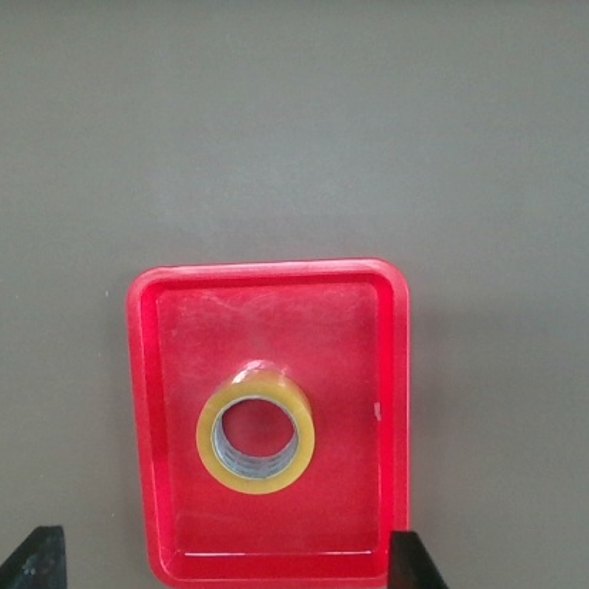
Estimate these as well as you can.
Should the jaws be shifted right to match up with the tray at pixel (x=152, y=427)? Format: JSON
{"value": false}
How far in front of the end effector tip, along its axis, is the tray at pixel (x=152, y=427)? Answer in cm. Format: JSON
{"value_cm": 38.4}
